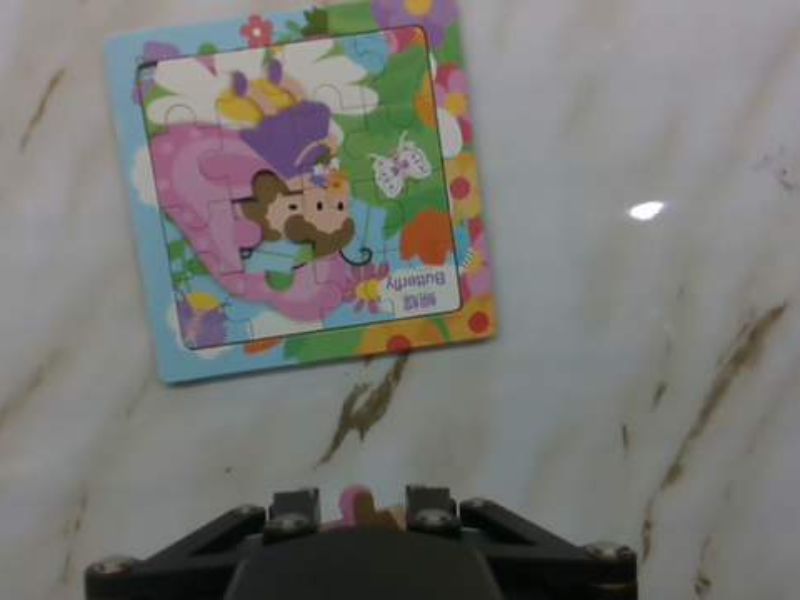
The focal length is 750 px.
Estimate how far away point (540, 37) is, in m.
0.32
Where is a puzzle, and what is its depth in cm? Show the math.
Position in the image: (294, 110)
Edges: (131, 210), (474, 162)
Size in the image = sqrt((474 - 131)^2 + (210 - 162)^2) = 346 px
Physical size ≈ 14.7 cm
Depth = focal length * physical size / size in the image = 750 * 14.7 / 346 = 31.9 cm
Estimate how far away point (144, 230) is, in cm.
32.1
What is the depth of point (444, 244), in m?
0.32
